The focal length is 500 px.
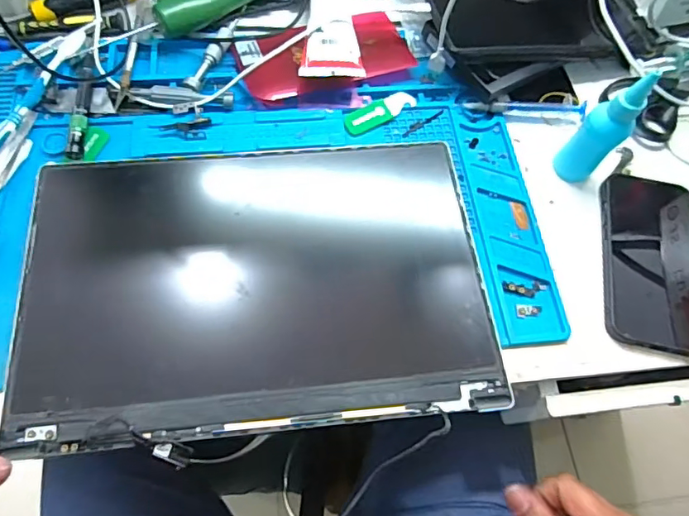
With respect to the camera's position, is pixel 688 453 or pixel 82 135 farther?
pixel 688 453

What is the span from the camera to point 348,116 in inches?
17.94

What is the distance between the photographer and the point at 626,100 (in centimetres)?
37.5

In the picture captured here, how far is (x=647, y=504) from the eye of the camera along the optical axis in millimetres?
1137

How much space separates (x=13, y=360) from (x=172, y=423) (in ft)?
0.413

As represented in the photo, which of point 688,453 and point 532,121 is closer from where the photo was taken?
point 532,121

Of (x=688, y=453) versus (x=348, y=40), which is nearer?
(x=348, y=40)

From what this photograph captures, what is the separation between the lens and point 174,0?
43.9 centimetres

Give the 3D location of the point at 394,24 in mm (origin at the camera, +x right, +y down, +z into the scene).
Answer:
(50, -242, 499)

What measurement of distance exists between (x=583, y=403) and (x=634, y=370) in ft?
0.155

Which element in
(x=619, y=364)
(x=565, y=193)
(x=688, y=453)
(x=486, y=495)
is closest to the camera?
(x=619, y=364)

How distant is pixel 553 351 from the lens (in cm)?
40.7

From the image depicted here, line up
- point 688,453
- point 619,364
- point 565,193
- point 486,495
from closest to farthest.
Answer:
point 619,364, point 565,193, point 486,495, point 688,453

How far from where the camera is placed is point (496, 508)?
1.639 ft

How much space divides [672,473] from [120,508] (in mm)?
1130

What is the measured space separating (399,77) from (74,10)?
0.330m

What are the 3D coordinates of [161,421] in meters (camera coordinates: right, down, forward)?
(-0.126, 0.110, 0.347)

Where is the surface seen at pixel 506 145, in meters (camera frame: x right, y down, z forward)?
(0.148, -0.105, 0.463)

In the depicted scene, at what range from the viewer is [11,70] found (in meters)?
0.434

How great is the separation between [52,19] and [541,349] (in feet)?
1.762

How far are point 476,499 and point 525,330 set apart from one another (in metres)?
0.201

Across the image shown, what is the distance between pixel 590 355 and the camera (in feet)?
1.341

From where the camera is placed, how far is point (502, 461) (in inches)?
20.19
